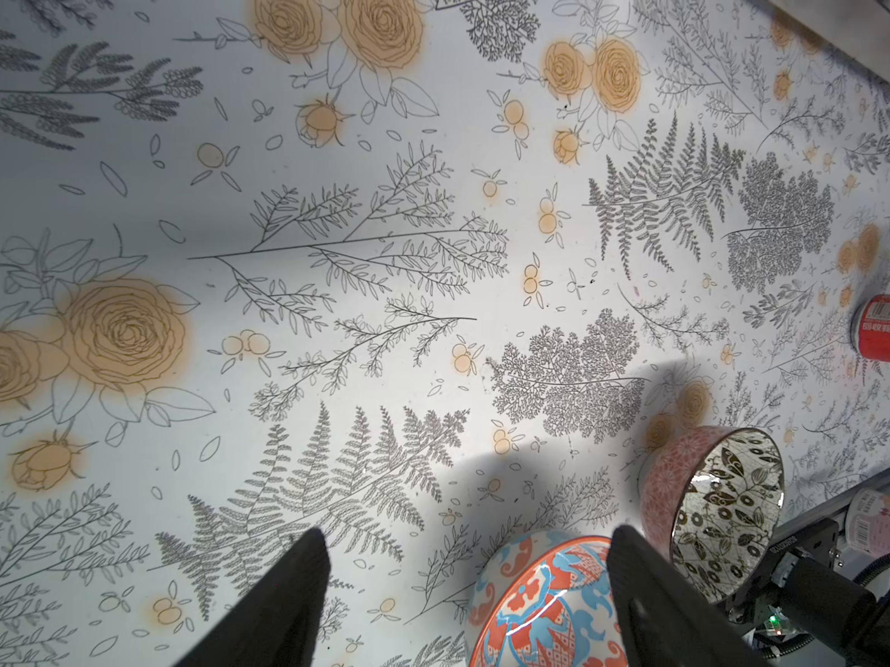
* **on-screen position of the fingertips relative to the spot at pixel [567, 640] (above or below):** above
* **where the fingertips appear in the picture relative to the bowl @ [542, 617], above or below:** above
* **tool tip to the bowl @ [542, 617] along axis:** 0.084 meters
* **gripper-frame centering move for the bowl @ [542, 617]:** 0.054 meters right, then 0.192 meters down
